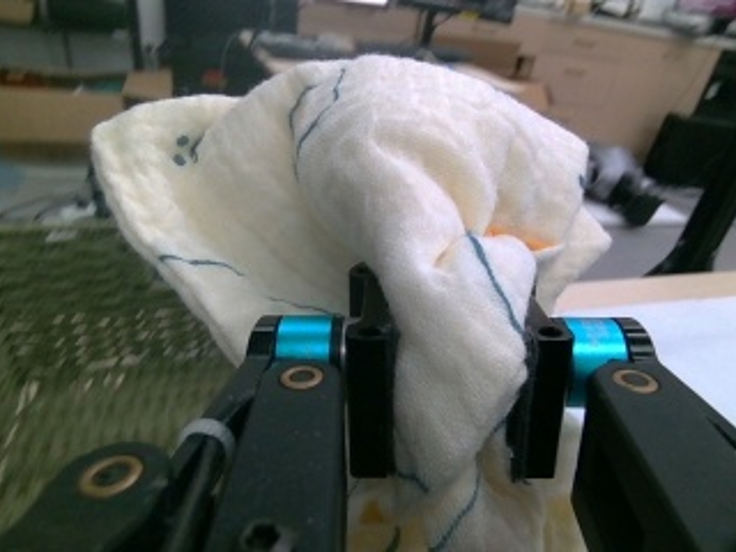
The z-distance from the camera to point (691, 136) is 2.891 m.
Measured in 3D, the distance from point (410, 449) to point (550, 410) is 0.025 m.
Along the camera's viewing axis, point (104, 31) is 2.496 m out.
